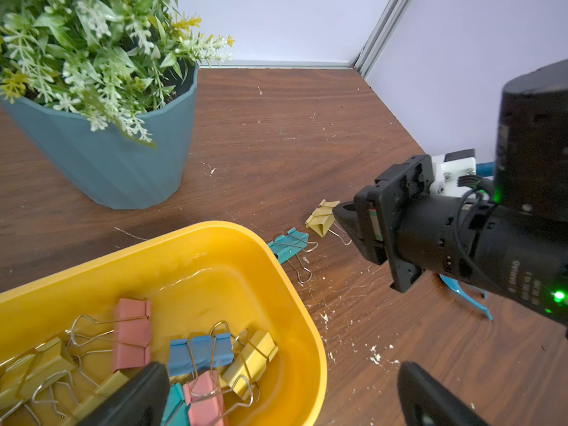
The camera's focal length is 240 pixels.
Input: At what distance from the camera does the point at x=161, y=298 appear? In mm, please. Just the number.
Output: 215
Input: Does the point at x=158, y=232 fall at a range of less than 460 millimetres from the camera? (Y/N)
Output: Y
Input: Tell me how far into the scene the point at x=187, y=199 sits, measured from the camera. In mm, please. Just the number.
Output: 276
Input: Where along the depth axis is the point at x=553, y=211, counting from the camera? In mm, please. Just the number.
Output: 107
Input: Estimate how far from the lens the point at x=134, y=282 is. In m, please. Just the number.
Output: 0.192
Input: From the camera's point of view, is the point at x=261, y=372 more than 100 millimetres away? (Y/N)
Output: Y
